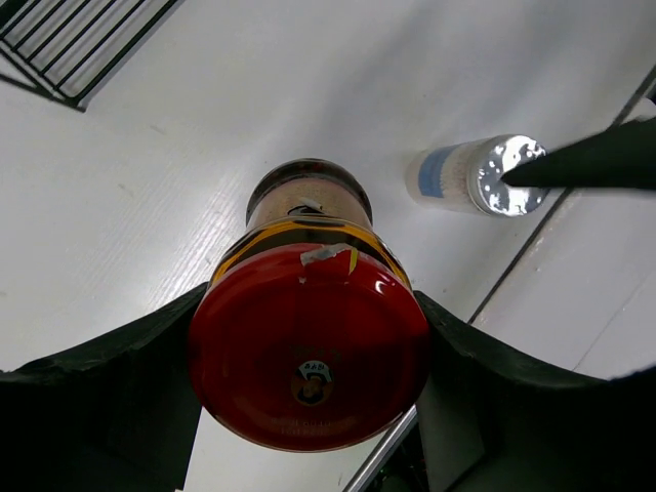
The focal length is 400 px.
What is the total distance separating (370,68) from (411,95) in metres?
0.05

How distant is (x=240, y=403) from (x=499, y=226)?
399mm

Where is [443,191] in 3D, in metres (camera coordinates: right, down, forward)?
(0.095, -0.048, 0.331)

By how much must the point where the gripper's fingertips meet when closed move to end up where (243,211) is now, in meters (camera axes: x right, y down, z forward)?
(-0.078, -0.054, 0.249)

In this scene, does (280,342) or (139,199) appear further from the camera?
(139,199)

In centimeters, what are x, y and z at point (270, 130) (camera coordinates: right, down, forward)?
(-5.6, -11.6, 39.1)

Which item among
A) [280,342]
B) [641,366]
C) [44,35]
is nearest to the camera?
[280,342]

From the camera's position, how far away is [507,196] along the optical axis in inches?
10.92

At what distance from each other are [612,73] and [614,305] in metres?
0.26

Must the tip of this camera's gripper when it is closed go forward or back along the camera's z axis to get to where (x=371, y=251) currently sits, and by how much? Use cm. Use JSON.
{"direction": "back", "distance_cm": 3.0}

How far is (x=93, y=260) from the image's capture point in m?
0.39

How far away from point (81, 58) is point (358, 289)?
1.278 ft

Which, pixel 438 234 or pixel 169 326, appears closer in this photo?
pixel 169 326

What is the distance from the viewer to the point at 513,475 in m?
0.07

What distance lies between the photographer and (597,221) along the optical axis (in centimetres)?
45.2

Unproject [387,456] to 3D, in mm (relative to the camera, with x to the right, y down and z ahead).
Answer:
(69, 237, 459)

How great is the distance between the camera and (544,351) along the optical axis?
0.47m

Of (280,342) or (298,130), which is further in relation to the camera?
(298,130)

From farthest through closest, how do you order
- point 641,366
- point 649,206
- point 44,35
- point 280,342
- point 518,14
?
point 641,366
point 649,206
point 518,14
point 44,35
point 280,342

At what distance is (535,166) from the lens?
0.17 meters

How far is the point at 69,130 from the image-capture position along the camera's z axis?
366 millimetres

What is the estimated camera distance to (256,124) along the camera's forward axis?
15.27 inches

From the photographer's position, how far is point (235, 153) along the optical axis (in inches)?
15.33

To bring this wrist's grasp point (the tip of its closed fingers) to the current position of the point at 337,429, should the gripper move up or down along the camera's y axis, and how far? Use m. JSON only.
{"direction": "down", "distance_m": 0.034}

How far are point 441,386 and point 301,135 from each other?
0.33 metres

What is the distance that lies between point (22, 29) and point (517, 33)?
46.6cm

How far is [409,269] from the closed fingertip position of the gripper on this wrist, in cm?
29.8
